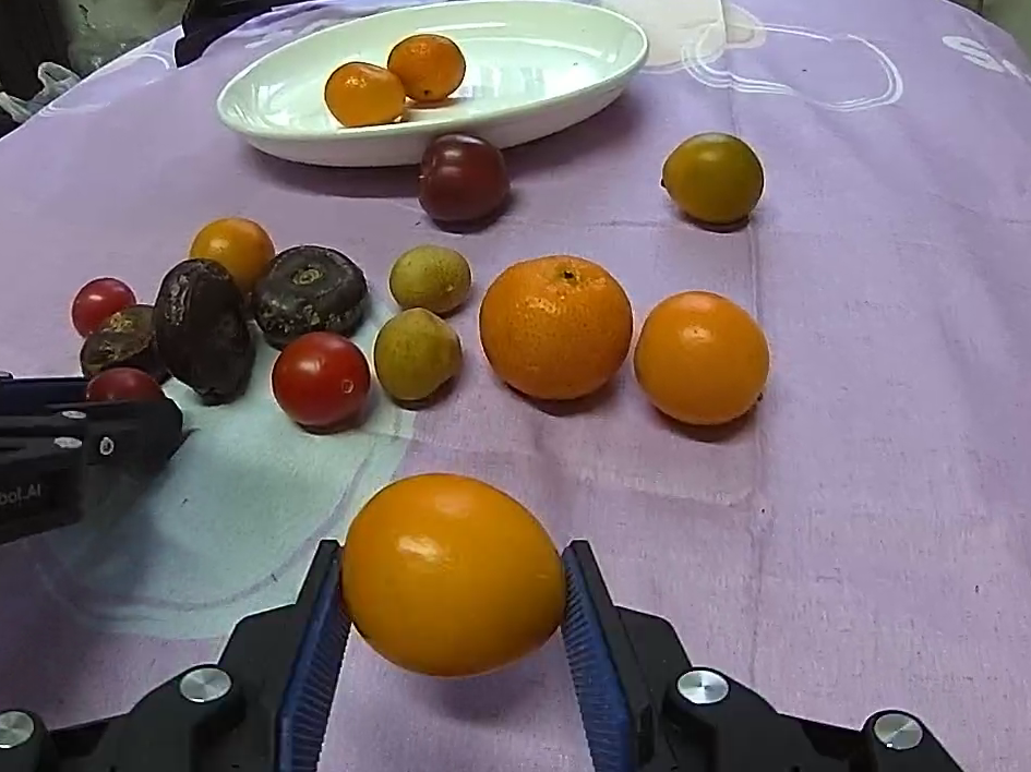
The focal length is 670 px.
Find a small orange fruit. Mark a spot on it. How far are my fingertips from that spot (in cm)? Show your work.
Where the fingertips would meet: pixel (462, 574), depth ≈ 12.9 cm
Small orange fruit: pixel (450, 569), depth ≈ 10.1 cm
Forward = object depth - fingertip depth = 10.1 - 12.9 = -2.8 cm
Right of the fingertips ≈ -0.2 cm
Down from the fingertips ≈ -0.9 cm
Total distance = √(forward² + right² + down²) = √((-2.8)² + (-0.2)² + (-0.9)²) = 2.9 cm
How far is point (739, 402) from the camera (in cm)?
17.2
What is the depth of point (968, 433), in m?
0.16
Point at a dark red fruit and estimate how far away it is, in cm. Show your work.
Location: (462, 180)
Opposite edges: (419, 179), (507, 179)
Apparent size = 507 - 419 = 88 px
Real size ≈ 3.6 cm
Depth = focal length · real size / apparent size = 670 · 3.6 / 88 = 27.4 cm
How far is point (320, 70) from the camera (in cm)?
43.1
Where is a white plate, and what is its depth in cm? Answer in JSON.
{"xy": [540, 62], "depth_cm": 39.6}
